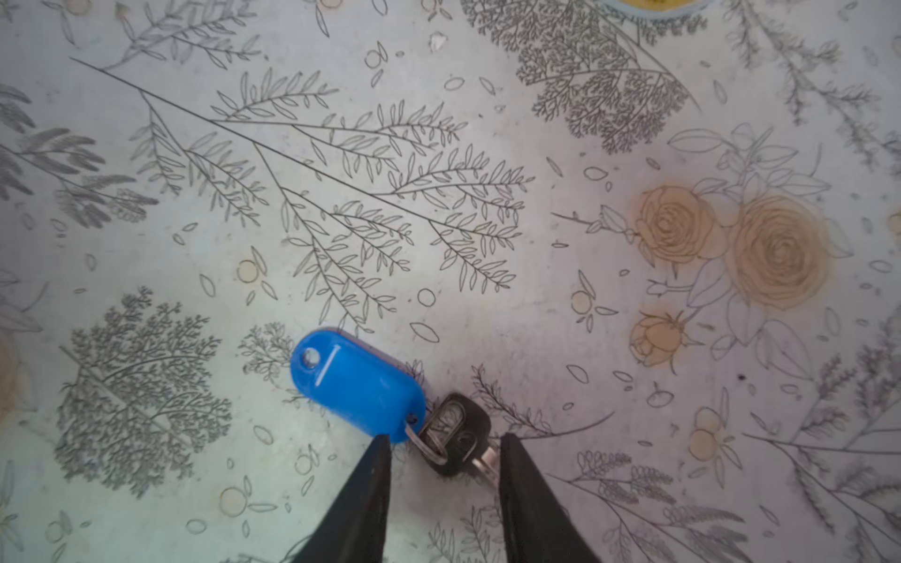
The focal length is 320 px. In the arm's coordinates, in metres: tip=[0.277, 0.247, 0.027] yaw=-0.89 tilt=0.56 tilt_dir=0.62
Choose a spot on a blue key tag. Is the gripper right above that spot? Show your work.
Blue key tag: pixel (339, 374)
Spot straight below the gripper: (440, 436)
Gap right in the image ≈ -0.033 m
Gap up in the image ≈ 0.021 m
Image right, in the arm's axes = (cos(yaw), sin(yaw)) = (cos(-0.89), sin(-0.89)) = (0.629, -0.777)
Image up, in the arm's axes = (-sin(yaw), cos(yaw)) = (0.777, 0.629)
Move = gap right × image right + gap up × image up = -0.033 × (0.629, -0.777) + 0.021 × (0.777, 0.629) = (-0.004, 0.039) m
Goal = tip + move = (0.277, 0.247) + (-0.004, 0.039) = (0.273, 0.286) m
Distance to move = √((-0.004)² + 0.039²) = 0.039 m
Lined up (within 0.02 m)? 0.039 ≥ 0.02, so no
